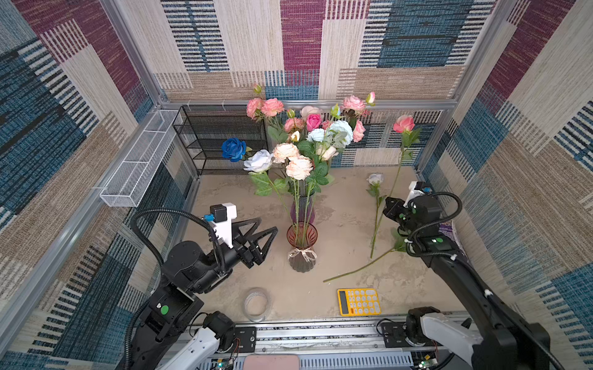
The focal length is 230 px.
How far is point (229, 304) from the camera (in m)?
0.812
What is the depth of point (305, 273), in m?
0.885
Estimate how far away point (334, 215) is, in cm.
105.2
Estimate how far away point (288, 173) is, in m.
0.670
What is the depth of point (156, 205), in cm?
92.8
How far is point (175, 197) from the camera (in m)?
1.076
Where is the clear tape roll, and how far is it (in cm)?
(253, 291), 80.1 cm
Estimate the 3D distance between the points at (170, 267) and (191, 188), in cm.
90.4
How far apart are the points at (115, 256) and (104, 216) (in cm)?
13.1
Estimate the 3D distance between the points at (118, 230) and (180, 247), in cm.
46.1
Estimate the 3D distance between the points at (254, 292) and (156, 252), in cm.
41.1
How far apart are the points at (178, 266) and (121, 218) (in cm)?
49.6
